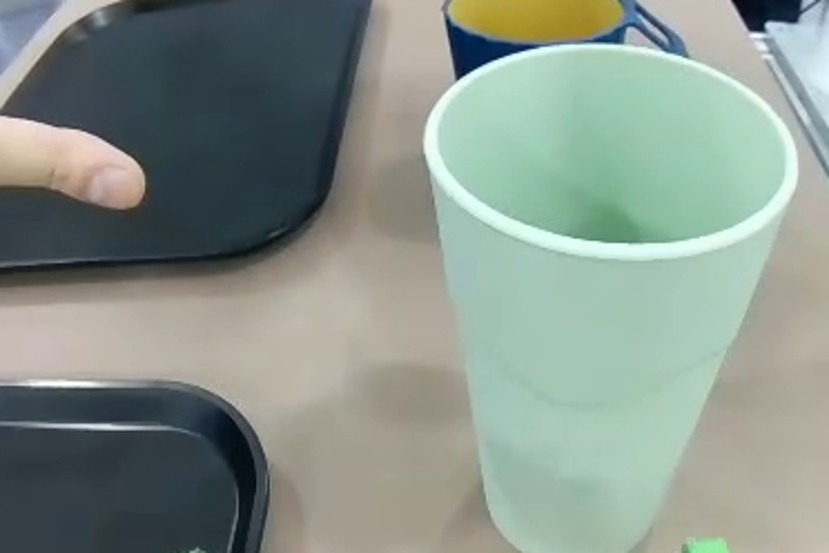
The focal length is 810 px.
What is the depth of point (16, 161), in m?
0.176
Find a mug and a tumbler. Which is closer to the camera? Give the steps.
Mug: at (547, 14), depth ≈ 35.1 cm
Tumbler: at (607, 299), depth ≈ 16.1 cm
Compare the depths: 16.1 < 35.1
Answer: tumbler
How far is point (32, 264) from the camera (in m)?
0.393
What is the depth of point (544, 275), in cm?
16.1
